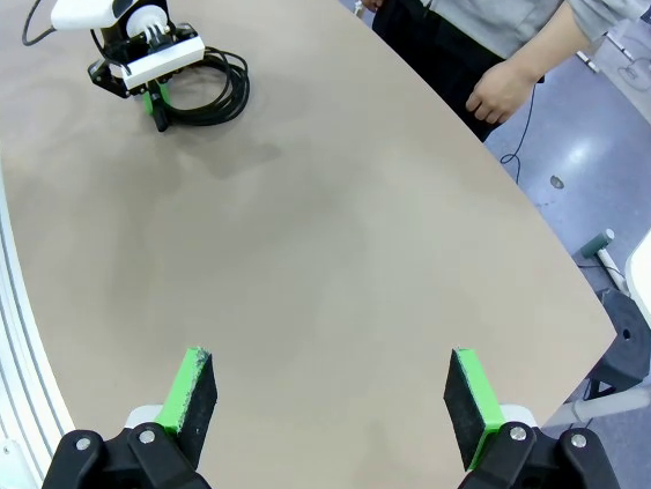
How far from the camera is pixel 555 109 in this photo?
2150mm

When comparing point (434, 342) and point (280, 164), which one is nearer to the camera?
point (434, 342)

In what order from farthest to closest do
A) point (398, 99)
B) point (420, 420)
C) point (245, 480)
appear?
point (398, 99)
point (420, 420)
point (245, 480)

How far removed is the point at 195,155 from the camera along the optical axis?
466 mm

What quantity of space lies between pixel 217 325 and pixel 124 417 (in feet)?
0.42

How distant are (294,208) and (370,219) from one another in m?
0.09

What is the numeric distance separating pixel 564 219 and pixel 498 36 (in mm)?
1397

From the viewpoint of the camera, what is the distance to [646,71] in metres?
2.68

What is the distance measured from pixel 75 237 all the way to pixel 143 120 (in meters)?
0.18

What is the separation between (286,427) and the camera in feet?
1.15

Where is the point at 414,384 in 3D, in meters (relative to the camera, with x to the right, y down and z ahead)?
(0.089, 0.138, 0.389)

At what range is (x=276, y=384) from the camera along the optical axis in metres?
0.37

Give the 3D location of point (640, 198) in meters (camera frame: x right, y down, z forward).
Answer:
(1.858, -0.288, 1.946)

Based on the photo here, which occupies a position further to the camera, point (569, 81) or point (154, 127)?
point (569, 81)

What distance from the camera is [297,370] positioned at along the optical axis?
378 millimetres

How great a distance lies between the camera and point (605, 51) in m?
2.66

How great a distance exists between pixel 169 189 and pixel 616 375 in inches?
49.42

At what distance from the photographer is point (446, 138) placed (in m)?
0.55

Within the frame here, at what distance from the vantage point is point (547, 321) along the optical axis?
0.45 m

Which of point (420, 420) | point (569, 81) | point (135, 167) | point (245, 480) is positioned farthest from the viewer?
point (569, 81)

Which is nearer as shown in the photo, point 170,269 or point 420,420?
point 420,420

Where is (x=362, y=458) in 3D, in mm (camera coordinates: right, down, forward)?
(35, 198, 349)

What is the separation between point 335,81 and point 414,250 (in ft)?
0.90
